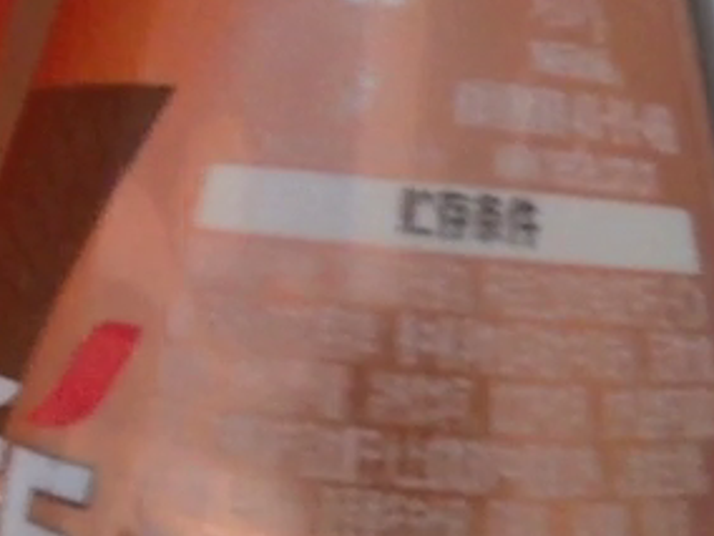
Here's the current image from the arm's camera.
Depth to the brown-orange labelled bottle seen at (431, 446), please. Give it in cm. No need to be exact. Leave out the unit.
5
how far between the spot at (667, 109) and the spot at (184, 338)
Give it in cm. No need to be exact. Leave out the unit.
3
Check: the spot at (639, 205) nearer than 3cm to camera? Return a boolean.
False
